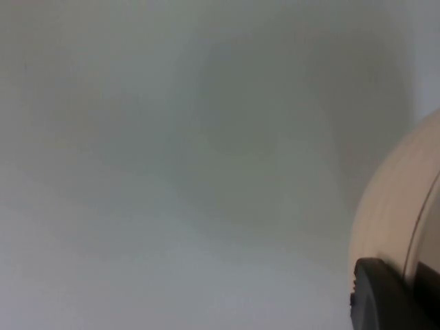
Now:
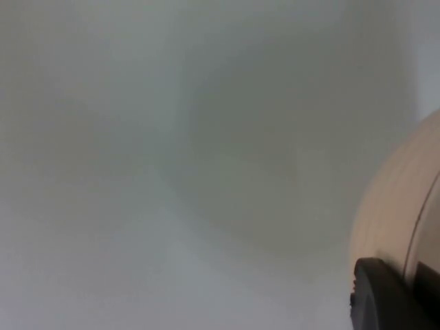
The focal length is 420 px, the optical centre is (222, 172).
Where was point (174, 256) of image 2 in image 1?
[253, 246]
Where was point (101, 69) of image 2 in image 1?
[209, 78]
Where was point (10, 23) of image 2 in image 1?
[139, 34]
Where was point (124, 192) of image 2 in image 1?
[216, 186]
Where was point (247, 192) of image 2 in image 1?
[320, 195]
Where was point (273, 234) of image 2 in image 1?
[340, 234]
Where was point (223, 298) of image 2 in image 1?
[291, 288]
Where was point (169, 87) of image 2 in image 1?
[263, 97]
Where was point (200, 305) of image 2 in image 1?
[271, 292]
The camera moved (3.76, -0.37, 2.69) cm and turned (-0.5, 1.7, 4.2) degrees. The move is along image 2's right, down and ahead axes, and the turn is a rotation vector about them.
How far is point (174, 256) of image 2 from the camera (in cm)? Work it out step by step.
Same point in image 1: (253, 246)
Lens distortion: small
Without the rotation = (253, 246) rotated by (0.5, -1.7, -4.2) degrees = (246, 240)
Parallax in x = 246 − 174 = 72 px
Pixels from centre = 246 − 222 = 24 px
Depth = (focal length × move right − pixels from centre × move ahead) / parallax = (420 × 3.76 − 24 × 2.69) / 72 = (1579.2 − 64.56) / 72 = 1514.64 / 72 = 21.0 cm
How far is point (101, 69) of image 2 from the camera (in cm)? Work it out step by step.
Same point in image 1: (209, 78)
Lens distortion: small
Without the rotation = (209, 78) rotated by (0.5, -1.7, -4.2) degrees = (189, 76)
Parallax in x = 189 − 101 = 88 px
Pixels from centre = 189 − 222 = -33 px
Depth = (focal length × move right − pixels from centre × move ahead) / parallax = (420 × 3.76 − (-33) × 2.69) / 88 = (1579.2 − (-88.77)) / 88 = 1667.97 / 88 = 19.0 cm
